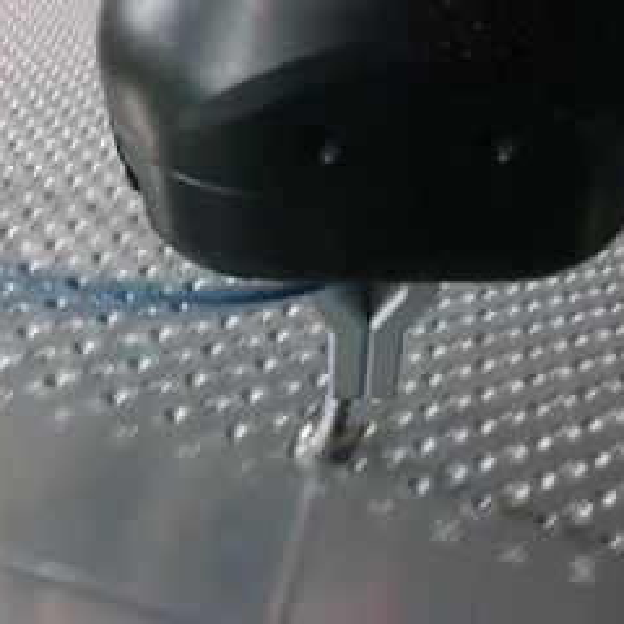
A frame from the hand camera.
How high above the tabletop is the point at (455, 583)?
0.0 cm
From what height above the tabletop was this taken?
16.8 cm
